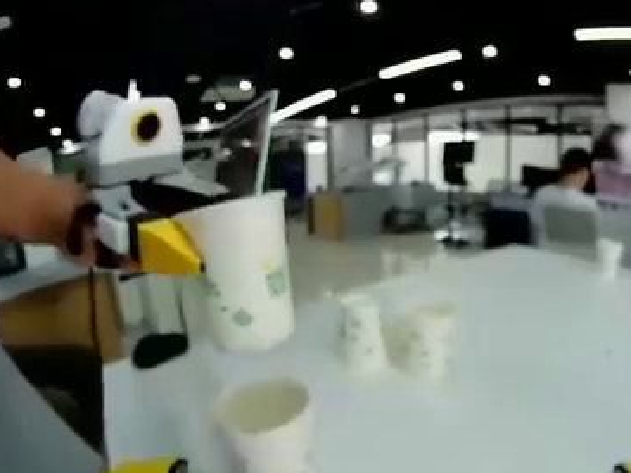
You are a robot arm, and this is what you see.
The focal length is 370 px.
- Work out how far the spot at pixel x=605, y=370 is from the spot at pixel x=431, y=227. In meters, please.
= 5.471
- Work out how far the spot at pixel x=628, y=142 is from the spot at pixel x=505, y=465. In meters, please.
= 3.176
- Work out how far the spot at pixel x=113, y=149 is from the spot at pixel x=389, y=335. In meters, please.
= 0.438
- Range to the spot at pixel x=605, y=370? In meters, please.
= 0.329
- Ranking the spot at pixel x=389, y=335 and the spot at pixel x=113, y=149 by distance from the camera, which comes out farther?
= spot at pixel x=389, y=335
